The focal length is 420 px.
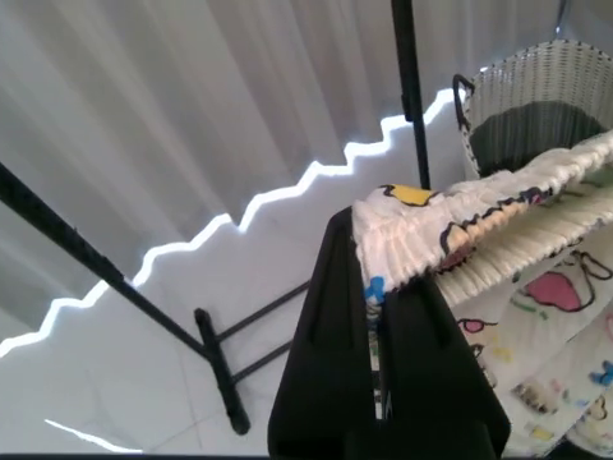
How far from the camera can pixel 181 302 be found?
1359 mm

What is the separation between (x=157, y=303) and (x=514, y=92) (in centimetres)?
122.2

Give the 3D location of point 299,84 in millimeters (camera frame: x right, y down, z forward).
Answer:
(-20, -463, 1335)

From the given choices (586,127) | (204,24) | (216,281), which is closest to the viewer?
(586,127)

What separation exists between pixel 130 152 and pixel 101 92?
0.613 feet

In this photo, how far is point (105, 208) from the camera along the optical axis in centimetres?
133.5

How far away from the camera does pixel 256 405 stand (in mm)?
1081

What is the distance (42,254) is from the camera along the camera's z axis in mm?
1332

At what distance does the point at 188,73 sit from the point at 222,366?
0.824 m

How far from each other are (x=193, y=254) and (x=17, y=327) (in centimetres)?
62.0

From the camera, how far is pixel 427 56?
1466 millimetres

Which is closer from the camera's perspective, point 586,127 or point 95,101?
point 586,127

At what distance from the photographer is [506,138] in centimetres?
111.1

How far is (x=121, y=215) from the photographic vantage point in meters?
1.379

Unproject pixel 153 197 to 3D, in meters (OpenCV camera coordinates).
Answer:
(-0.490, -0.105, 1.370)

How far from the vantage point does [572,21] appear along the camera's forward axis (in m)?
1.520

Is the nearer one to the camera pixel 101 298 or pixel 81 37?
pixel 81 37

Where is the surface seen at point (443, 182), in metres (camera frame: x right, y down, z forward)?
(0.459, -0.159, 1.365)

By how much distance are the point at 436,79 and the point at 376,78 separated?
10.77 inches

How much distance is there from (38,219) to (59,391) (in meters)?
0.840

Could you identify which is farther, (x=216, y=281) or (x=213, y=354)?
(x=216, y=281)

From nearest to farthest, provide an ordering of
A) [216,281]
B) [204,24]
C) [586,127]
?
[586,127], [204,24], [216,281]

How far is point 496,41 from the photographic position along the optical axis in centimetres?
155.0
